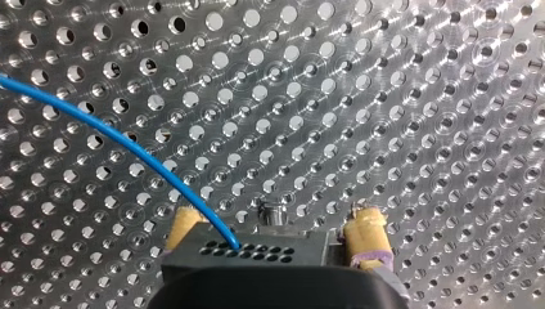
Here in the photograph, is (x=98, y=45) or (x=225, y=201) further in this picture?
(x=225, y=201)

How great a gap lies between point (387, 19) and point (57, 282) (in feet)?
0.947

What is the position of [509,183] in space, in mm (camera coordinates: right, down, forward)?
(166, 13, 274)

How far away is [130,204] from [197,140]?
0.066 m

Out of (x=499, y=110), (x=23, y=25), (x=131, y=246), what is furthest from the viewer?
(x=131, y=246)

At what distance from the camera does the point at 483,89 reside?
0.811 ft

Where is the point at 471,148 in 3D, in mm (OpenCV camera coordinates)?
(133, -11, 263)

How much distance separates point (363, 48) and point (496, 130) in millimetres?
108

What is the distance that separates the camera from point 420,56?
9.35 inches

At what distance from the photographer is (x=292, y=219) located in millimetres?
277

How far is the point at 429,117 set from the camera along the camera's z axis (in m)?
0.253

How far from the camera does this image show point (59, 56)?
22.4 centimetres

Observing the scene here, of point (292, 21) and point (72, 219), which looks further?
point (72, 219)

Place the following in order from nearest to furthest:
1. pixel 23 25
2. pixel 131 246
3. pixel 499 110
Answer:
pixel 23 25 < pixel 499 110 < pixel 131 246

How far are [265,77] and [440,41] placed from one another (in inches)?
4.24

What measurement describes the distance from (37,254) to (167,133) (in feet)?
0.433

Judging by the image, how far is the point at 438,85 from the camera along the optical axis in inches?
9.64

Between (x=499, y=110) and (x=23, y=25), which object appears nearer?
(x=23, y=25)

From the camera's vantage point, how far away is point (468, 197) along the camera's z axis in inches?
10.91

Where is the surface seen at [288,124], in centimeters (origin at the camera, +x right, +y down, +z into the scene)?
(0.9, -2.7, 25.0)

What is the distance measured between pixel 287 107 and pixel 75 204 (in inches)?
6.18

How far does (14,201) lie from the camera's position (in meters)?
0.258

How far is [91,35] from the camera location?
0.726 ft
